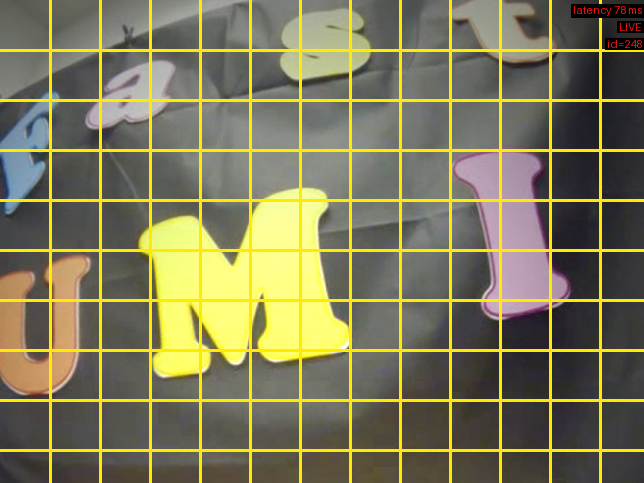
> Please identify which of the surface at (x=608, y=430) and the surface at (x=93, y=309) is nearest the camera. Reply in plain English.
Measured from the camera, the closer of the surface at (x=608, y=430) and the surface at (x=93, y=309) is the surface at (x=608, y=430).
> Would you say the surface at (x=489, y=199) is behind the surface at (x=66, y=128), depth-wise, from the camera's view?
no
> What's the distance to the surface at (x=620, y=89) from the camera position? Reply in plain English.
The scene depth at the surface at (x=620, y=89) is 70.5 centimetres.
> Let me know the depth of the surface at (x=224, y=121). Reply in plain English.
The surface at (x=224, y=121) has a depth from the camera of 85.6 centimetres.
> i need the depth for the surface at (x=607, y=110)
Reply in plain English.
From where the picture was taken, the surface at (x=607, y=110) is about 69.7 centimetres away.
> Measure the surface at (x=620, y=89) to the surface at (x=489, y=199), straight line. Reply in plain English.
The estimated distance from the surface at (x=489, y=199) to the surface at (x=620, y=89) is 46.8 centimetres.
